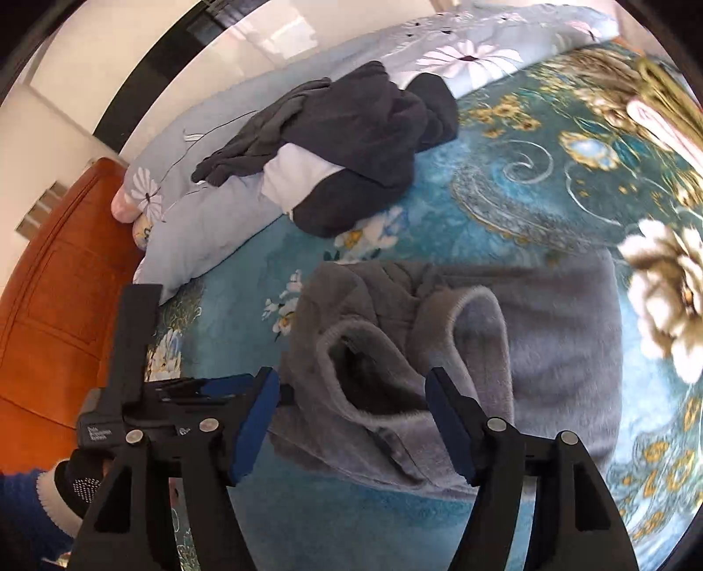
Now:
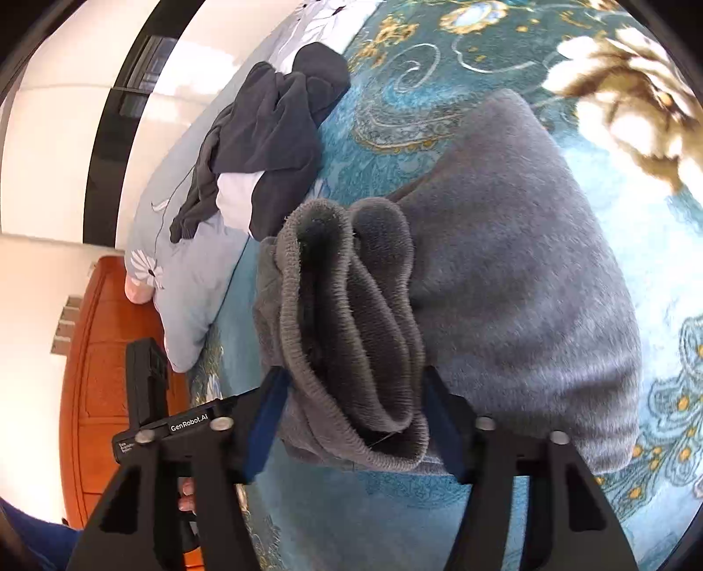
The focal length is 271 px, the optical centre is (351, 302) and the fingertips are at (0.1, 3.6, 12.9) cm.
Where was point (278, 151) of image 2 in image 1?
[376, 161]
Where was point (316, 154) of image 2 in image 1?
[407, 183]
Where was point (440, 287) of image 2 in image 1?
[525, 368]
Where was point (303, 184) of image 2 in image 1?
[380, 202]
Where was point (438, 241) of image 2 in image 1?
[528, 333]
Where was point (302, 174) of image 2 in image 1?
[385, 193]
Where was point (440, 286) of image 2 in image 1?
[524, 367]
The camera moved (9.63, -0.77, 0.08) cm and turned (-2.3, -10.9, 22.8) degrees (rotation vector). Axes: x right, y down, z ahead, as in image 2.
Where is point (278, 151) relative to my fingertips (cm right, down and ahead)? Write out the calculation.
Match in image 1: (376, 161)
Lens distortion: too large to triangulate
Estimated depth ~ 27.1 cm
Right of the camera ~ -8.5 cm
Down from the camera ~ -17.6 cm
From the fingertips = (right, down, depth) - fingertips = (-8.5, -17.6, 27.1) - (0.1, 3.6, 12.9) = (-8.6, -21.2, 14.2) cm
If I closed now, would that point be between the fingertips? no
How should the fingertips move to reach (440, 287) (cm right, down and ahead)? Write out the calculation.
Match in image 1: (525, 368)
Lens distortion: too large to triangulate
Estimated depth ~ 11.2 cm
Right of the camera ~ 3.9 cm
Down from the camera ~ -0.7 cm
From the fingertips = (right, down, depth) - fingertips = (3.9, -0.7, 11.2) - (0.1, 3.6, 12.9) = (3.8, -4.3, -1.7) cm
If I closed now, would that point be between the fingertips? no
